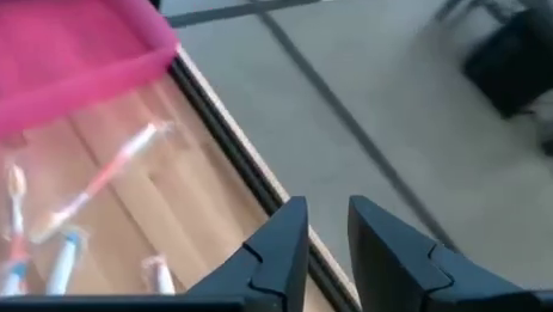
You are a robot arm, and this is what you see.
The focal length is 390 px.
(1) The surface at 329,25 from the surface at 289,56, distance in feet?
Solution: 1.4 feet
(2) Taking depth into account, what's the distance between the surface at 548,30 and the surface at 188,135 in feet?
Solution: 8.0 feet
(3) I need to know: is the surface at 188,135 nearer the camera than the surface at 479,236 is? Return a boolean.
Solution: True
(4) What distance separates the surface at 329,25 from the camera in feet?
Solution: 7.2 feet
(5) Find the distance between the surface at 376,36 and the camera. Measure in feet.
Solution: 7.7 feet
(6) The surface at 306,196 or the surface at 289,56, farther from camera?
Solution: The surface at 289,56
